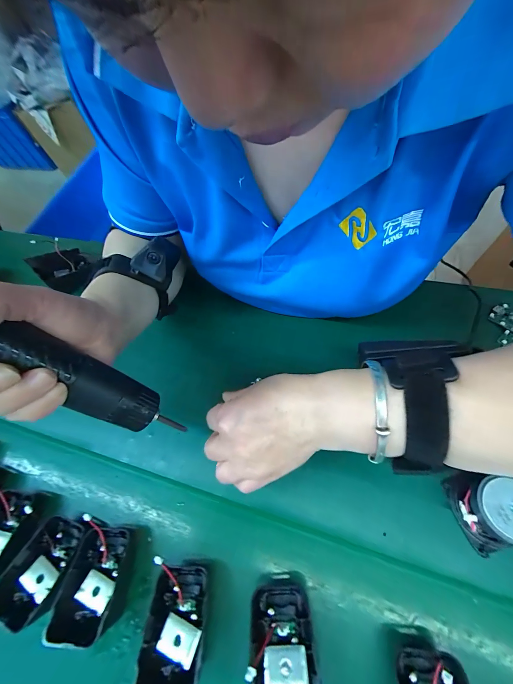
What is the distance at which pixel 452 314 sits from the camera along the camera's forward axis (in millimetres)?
314

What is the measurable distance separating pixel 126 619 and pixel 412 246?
382 millimetres

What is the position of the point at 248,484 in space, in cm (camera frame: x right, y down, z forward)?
(-0.6, 11.0, 20.5)

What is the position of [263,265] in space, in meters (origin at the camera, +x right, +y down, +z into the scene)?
(0.007, -0.077, 0.266)

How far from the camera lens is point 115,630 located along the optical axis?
21.6 cm

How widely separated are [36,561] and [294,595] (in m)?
0.22

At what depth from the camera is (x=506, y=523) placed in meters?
0.19

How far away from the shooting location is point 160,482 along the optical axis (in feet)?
0.86

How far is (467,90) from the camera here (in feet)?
0.41

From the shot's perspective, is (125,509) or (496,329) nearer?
(125,509)

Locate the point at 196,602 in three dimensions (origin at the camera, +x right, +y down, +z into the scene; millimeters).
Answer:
(-48, 207, 211)

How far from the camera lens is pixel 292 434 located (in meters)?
0.18

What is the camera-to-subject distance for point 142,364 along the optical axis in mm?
297

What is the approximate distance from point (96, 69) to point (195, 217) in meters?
0.10

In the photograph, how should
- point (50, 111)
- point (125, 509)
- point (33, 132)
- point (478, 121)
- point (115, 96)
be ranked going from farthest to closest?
point (33, 132), point (50, 111), point (125, 509), point (115, 96), point (478, 121)

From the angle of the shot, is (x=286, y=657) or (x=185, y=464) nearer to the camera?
(x=286, y=657)

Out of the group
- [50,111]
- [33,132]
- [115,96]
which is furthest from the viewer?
[33,132]

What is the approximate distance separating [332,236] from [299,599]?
0.951 feet

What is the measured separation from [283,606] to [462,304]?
351mm

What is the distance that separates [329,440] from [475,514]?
0.13 meters

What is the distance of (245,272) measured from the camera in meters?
0.27

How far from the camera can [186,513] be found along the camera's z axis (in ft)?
0.82

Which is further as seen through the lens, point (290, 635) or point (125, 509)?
point (125, 509)
